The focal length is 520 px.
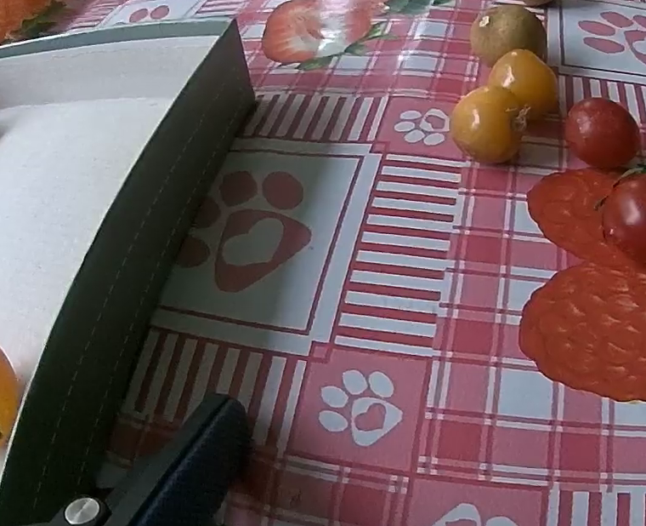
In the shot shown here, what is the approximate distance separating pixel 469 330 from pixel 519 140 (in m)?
0.06

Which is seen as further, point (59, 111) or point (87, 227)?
point (59, 111)

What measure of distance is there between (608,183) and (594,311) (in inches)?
1.79

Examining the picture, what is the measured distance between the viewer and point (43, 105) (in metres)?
0.22

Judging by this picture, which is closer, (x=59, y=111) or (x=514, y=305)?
(x=514, y=305)

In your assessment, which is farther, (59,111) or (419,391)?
(59,111)

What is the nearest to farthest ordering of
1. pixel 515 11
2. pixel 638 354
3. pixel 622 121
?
pixel 638 354
pixel 622 121
pixel 515 11

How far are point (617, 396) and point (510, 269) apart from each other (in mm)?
43

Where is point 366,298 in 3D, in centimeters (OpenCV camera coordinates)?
(1.1, 0.9, 13.4)

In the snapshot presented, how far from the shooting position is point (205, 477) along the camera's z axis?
0.10 meters

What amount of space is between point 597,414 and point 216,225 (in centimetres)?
11.9

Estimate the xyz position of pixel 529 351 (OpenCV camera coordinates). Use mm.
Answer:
(48, 21, 116)

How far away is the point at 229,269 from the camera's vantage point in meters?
0.15

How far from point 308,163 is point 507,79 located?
6.8 cm

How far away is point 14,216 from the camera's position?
182mm

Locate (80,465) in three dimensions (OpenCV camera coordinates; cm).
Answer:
(-6.3, 4.8, 11.3)

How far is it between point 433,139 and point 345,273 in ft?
0.18

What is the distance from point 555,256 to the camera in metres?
0.13

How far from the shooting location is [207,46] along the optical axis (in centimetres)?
17.3

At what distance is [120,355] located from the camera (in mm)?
131

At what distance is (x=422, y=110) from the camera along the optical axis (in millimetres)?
171

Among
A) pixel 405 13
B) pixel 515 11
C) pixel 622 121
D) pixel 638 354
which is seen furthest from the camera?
pixel 405 13

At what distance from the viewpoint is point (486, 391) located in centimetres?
11.4
